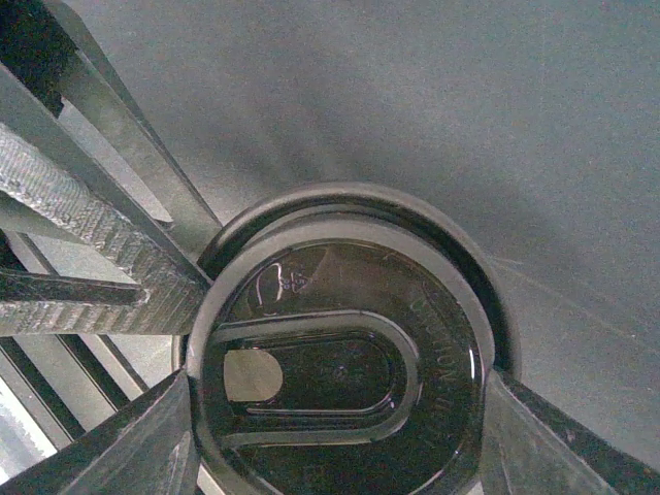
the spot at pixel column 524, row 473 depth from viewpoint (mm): 69
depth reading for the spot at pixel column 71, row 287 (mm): 87
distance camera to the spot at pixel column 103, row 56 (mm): 110
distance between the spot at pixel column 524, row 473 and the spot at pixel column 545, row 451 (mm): 10
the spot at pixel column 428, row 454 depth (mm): 87
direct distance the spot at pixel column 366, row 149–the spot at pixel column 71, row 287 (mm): 141
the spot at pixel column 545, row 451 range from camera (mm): 62
